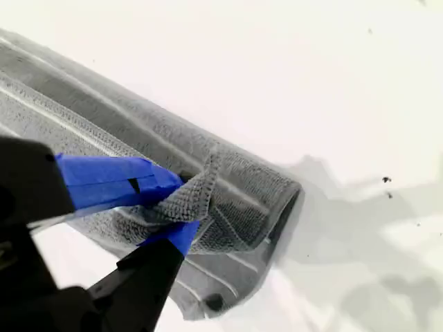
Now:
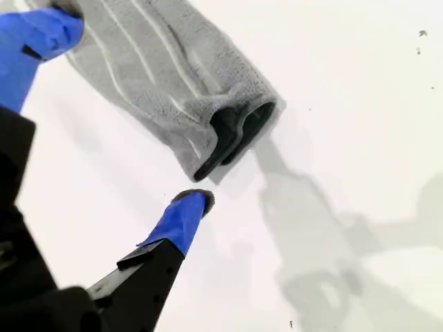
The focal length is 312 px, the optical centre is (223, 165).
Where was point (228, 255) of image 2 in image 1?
out of view
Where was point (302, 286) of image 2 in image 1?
out of view
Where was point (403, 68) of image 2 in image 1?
[382, 191]
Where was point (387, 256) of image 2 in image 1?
out of view
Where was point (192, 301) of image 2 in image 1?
out of view
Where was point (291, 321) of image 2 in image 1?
out of view
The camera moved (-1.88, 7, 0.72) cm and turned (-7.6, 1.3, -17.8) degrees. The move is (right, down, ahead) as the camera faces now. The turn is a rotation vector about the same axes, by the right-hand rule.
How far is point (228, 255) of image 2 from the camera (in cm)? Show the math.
Same point in image 1: out of view, so can't triangulate
Estimated depth ≈ 24.8 cm
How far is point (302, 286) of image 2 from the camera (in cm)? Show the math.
Same point in image 1: out of view, so can't triangulate
Estimated depth ≈ 22.2 cm
